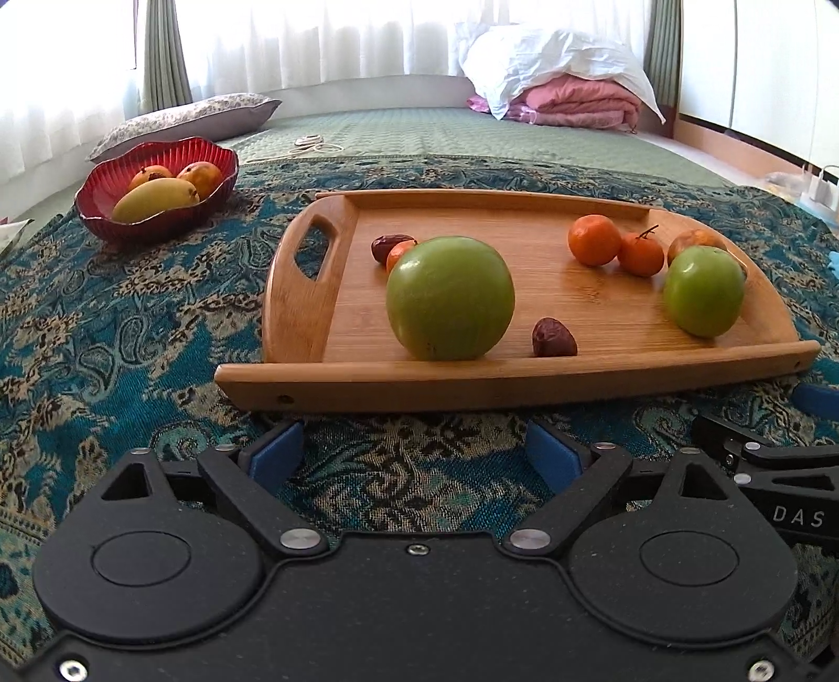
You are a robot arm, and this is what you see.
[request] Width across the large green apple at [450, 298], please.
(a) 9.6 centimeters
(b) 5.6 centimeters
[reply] b
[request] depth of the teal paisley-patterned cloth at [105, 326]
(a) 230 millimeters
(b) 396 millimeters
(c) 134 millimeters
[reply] a
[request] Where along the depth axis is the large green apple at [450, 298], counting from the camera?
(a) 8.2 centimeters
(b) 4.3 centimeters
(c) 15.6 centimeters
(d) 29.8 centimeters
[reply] c
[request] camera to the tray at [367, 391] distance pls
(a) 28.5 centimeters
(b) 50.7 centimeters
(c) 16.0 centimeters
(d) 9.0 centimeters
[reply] c
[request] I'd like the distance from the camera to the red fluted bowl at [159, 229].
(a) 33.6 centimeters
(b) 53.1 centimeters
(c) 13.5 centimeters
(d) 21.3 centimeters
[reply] a
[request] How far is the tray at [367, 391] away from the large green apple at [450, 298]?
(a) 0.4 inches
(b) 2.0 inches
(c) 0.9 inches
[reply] b
